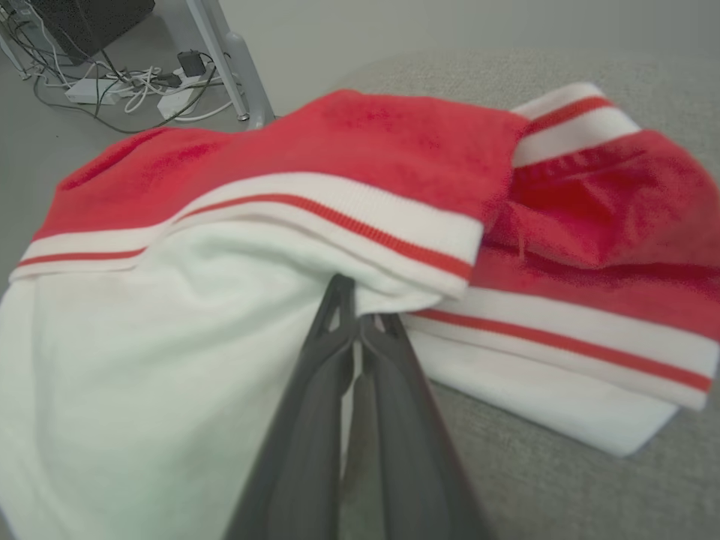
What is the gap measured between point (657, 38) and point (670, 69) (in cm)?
27.4

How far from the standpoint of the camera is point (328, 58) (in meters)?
0.637

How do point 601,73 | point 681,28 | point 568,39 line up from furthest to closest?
point 568,39
point 681,28
point 601,73

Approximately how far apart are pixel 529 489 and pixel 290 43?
0.742 metres

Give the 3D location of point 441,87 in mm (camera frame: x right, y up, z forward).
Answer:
(56, 127, 249)

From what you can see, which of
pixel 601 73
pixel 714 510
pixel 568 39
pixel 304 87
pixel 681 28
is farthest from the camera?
pixel 304 87

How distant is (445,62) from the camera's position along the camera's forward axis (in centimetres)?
27.5

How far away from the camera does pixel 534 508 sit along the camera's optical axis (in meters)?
0.098

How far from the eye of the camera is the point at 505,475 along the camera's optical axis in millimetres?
104

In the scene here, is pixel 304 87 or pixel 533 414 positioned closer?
pixel 533 414

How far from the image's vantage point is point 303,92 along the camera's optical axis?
732 millimetres

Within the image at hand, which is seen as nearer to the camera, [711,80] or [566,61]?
[711,80]

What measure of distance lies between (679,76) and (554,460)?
0.242 meters

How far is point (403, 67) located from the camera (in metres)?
0.283

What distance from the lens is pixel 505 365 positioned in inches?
4.54

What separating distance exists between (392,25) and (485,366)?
57.7cm

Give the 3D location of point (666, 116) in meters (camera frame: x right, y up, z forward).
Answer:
(0.159, 0.080, 0.180)

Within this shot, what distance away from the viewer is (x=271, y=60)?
706 millimetres

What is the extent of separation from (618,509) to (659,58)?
0.888 ft

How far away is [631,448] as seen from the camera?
9.7cm

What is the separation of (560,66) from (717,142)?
0.114 meters

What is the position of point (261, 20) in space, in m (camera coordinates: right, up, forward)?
(-0.176, 0.446, 0.638)

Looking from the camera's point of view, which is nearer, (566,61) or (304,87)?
(566,61)
